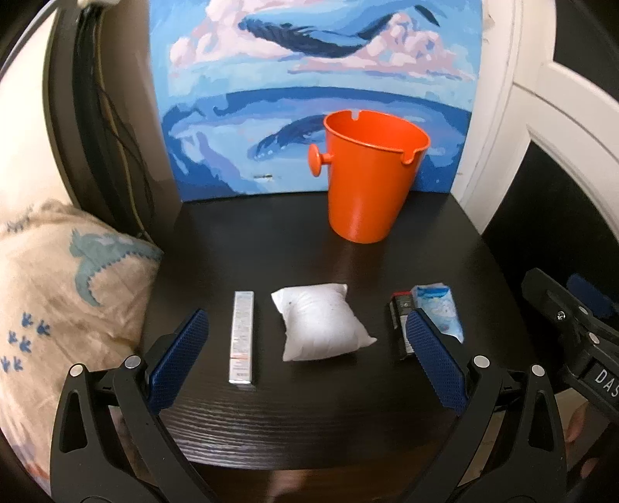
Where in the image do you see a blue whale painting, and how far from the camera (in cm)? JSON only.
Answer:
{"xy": [317, 93], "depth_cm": 26.7}

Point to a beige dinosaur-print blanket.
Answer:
(58, 286)

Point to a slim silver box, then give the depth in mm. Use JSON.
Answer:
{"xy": [243, 337], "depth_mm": 206}

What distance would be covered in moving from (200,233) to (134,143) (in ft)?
0.73

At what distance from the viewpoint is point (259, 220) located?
1.099 feet

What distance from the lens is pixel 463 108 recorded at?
0.27 m

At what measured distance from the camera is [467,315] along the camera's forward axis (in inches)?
9.26

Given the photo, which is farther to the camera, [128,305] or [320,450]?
[128,305]

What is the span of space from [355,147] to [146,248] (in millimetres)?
317

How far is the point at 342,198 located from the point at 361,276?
0.09 metres

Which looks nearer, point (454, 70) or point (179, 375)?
point (179, 375)

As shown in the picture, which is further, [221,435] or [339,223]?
[339,223]

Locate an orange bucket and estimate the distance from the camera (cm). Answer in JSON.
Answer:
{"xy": [370, 182], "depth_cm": 22.8}

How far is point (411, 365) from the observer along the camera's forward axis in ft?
0.67

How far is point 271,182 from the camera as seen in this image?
35.7cm

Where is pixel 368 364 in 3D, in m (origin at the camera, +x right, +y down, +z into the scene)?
(0.059, 0.113, 0.208)

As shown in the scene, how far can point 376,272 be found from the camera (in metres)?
0.28

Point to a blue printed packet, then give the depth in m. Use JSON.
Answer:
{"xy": [439, 308], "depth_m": 0.229}

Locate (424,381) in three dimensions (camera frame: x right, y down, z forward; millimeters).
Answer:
(117, 134, 191)

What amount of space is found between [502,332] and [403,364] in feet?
0.50

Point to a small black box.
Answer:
[400,329]

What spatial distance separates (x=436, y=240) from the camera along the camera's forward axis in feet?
1.03

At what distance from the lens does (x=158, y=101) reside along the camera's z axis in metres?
0.24
